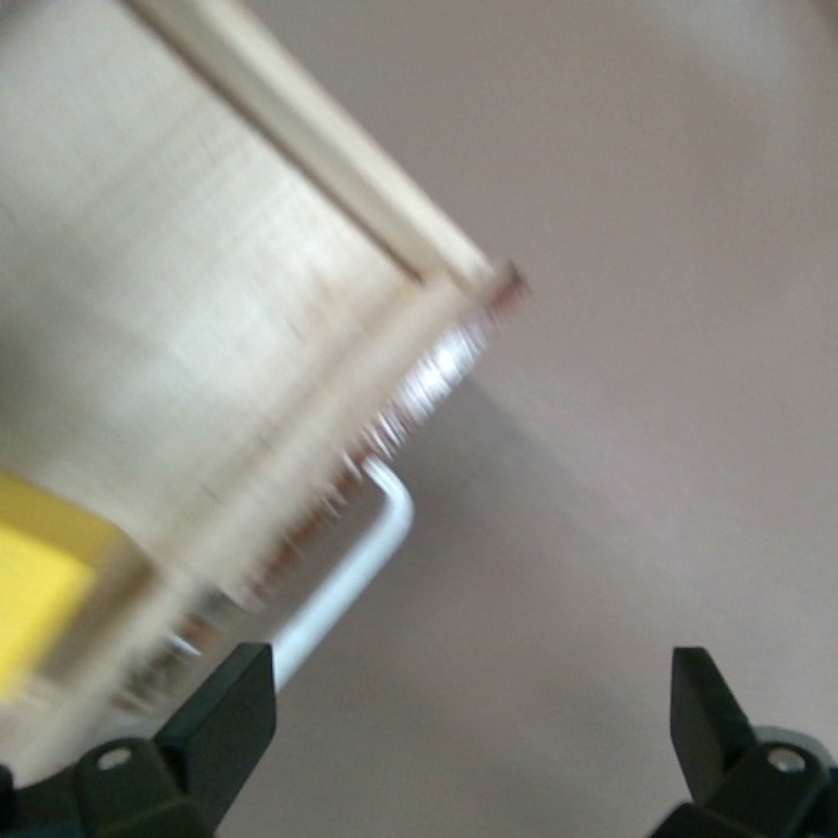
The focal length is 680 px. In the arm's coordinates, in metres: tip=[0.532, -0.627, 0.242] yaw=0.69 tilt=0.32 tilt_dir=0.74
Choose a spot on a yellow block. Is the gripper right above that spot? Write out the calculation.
Yellow block: at (30, 550)
Going straight down, the gripper lands at: (368, 505)
Offset right in the picture ≈ -0.117 m
Offset up in the picture ≈ 0.024 m (as if seen from straight overhead; perspective puts the point's pixel below the landing spot)
Picture right, in the arm's axes = (cos(yaw), sin(yaw)) = (cos(0.69), sin(0.69)) = (0.771, 0.637)
Picture up, in the arm's axes = (-sin(yaw), cos(yaw)) = (-0.637, 0.771)
Move = offset right × picture right + offset up × picture up = -0.117 × (0.771, 0.637) + 0.024 × (-0.637, 0.771) = (-0.105, -0.056) m
Target = tip + move = (0.532, -0.627) + (-0.105, -0.056) = (0.427, -0.683) m
Length of the move = √((-0.105)² + (-0.056)²) = 0.119 m
Lined up (within 0.02 m)? 0.119 ≥ 0.02, so no
